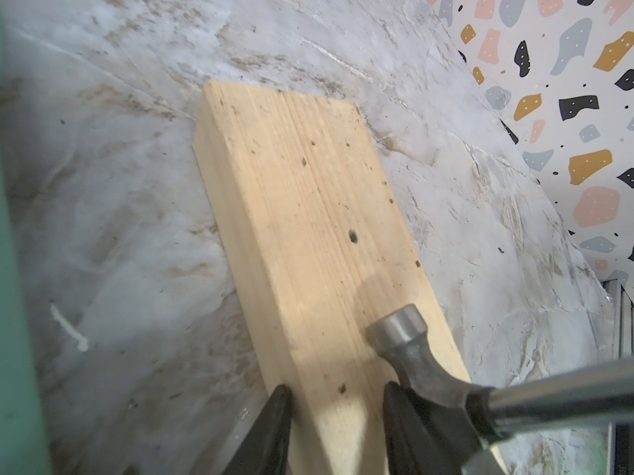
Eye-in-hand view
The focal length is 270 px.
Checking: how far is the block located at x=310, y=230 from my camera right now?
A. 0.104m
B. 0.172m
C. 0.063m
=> A
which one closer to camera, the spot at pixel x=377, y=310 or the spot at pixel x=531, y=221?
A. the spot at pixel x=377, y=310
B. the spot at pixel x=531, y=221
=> A
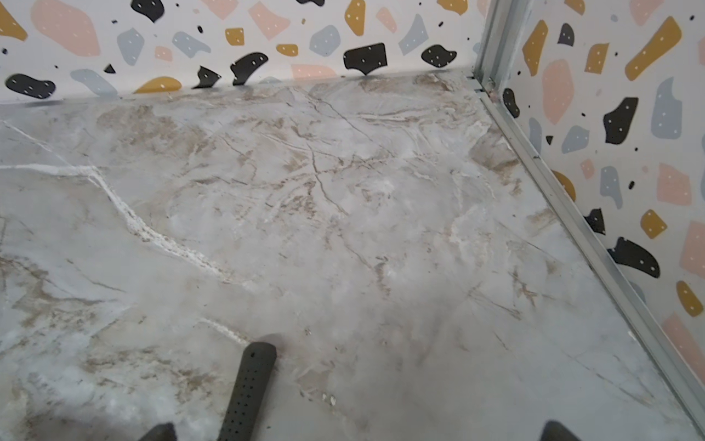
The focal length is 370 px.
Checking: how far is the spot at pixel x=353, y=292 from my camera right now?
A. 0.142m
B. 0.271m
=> B
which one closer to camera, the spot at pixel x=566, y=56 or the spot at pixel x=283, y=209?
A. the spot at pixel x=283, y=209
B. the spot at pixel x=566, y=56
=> A
